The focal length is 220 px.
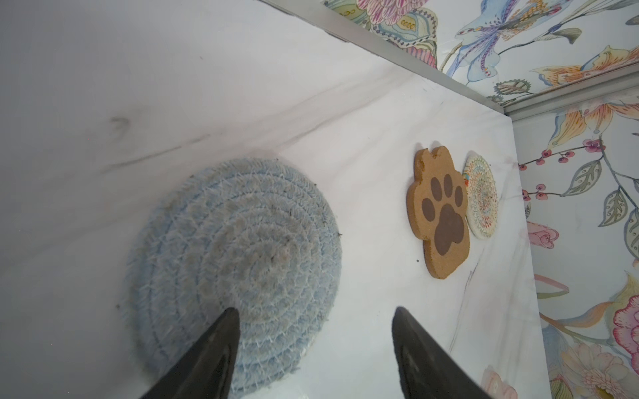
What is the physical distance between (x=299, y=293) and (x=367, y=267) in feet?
0.193

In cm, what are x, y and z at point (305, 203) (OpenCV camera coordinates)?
(-0.7, 0.5, 13.7)

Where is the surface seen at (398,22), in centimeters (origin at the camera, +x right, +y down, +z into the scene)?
(8.5, -16.6, 23.1)

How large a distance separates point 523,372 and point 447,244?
0.989 ft

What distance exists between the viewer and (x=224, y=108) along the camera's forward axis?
4.51 inches

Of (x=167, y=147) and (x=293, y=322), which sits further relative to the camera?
(x=293, y=322)

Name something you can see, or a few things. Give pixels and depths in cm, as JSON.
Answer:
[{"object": "paw mat", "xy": [439, 213], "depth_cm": 22.3}, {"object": "zigzag mat", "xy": [480, 197], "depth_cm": 29.1}]

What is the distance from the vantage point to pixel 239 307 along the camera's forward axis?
0.109 meters

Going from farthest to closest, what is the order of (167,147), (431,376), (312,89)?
1. (312,89)
2. (167,147)
3. (431,376)

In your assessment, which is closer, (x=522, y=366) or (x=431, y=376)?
(x=431, y=376)

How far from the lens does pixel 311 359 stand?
129 mm

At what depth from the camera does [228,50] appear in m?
0.118

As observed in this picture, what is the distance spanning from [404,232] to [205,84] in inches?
6.97

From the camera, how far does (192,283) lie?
0.324ft

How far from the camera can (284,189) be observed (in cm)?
13.0

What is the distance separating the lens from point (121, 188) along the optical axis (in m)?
0.088

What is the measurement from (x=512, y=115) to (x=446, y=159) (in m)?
0.393

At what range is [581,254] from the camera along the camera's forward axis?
436 millimetres
